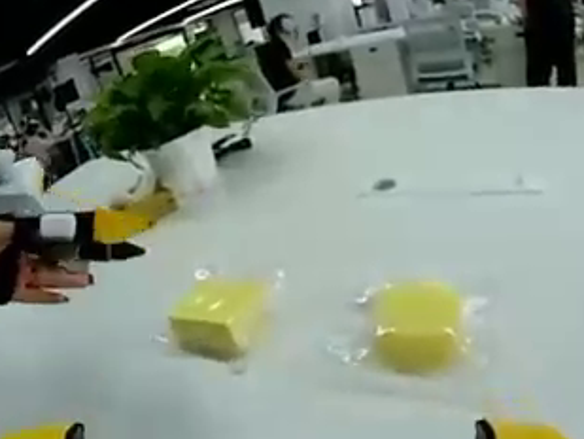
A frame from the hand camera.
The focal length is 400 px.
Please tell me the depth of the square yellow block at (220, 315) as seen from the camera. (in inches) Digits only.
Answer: 15.1
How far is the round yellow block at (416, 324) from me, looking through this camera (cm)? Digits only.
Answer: 30.7
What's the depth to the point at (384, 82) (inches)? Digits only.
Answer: 122.2
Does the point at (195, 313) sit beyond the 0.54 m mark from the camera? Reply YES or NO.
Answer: NO
